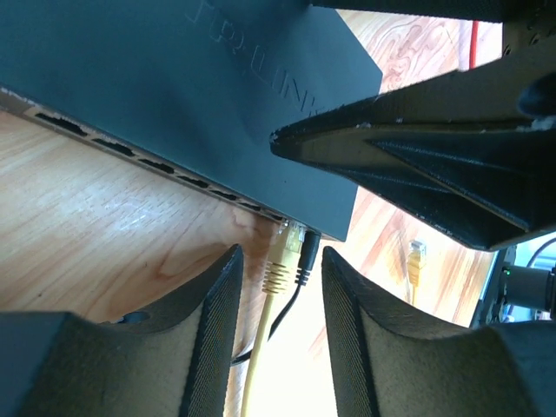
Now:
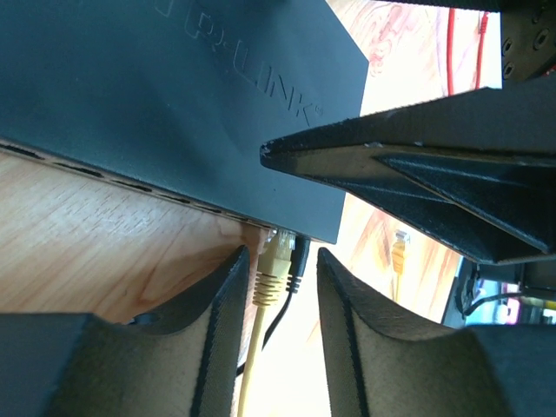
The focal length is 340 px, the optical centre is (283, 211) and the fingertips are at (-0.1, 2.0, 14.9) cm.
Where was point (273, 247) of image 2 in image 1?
[283, 239]
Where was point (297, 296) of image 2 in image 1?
[305, 290]
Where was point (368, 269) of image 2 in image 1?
[382, 278]
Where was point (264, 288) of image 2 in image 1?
[273, 277]
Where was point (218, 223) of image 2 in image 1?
[233, 213]
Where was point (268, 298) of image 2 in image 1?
[277, 286]
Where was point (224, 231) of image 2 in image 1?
[239, 221]
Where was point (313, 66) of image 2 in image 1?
[326, 73]
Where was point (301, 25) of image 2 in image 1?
[315, 36]
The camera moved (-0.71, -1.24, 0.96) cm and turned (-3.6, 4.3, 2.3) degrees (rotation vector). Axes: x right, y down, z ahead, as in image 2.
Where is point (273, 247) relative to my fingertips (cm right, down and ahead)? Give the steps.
Same point in image 1: (283, 239)
Lens distortion: small
With the camera's turn undone = (283, 239) rotated by (3.6, -4.3, -2.3) degrees = (258, 218)
Parallax in y = 218 - 247 = -29 px
Pixels from centre = 218 - 211 = 7 px
Depth = (focal length * move down - pixels from centre * move ahead) / parallax = (340 * (-1.24) - 7 * 0.96) / (-29) = (-421.6 - 6.72) / (-29) = -428.32 / (-29) = 14.8 cm
Right of the camera = (x - centre x) * depth / focal length = (273 - 283) * 14.8 / 340 = -0.4 cm
Down from the camera = (y - centre y) * depth / focal length = (247 - 211) * 14.8 / 340 = 1.6 cm
From the fingertips = (right, down, depth) - fingertips = (-0.4, 1.6, 14.8) - (-0.1, 2.0, 14.9) = (-0.3, -0.4, -0.1) cm
Would closing now pinch that exact spot? yes
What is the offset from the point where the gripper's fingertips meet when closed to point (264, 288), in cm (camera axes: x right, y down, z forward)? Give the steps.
Same point in image 1: (273, 277)
Lens distortion: small
With the camera's turn undone = (273, 277) rotated by (3.6, -4.3, -2.3) degrees = (250, 256)
Parallax in y = 256 - 288 = -32 px
Pixels from centre = 256 - 211 = 45 px
Depth = (focal length * move down - pixels from centre * move ahead) / parallax = (340 * (-1.24) - 45 * 0.96) / (-32) = (-421.6 - 43.2) / (-32) = -464.8 / (-32) = 14.5 cm
Right of the camera = (x - centre x) * depth / focal length = (264 - 283) * 14.5 / 340 = -0.8 cm
Down from the camera = (y - centre y) * depth / focal length = (288 - 211) * 14.5 / 340 = 3.3 cm
From the fingertips = (right, down, depth) - fingertips = (-0.8, 3.3, 14.5) - (-0.1, 2.0, 14.9) = (-0.7, 1.3, -0.4) cm
Would closing now pinch that exact spot? yes
